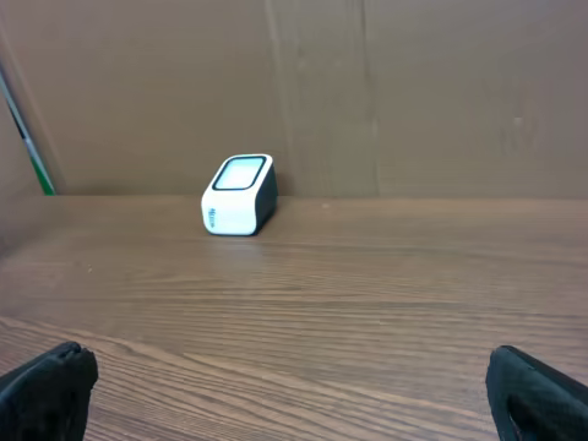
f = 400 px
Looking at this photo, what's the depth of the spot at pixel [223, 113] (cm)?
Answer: 69 centimeters
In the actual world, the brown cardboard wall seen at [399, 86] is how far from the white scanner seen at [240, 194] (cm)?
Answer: 27 centimeters
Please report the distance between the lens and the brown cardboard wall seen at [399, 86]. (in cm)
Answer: 56 centimeters
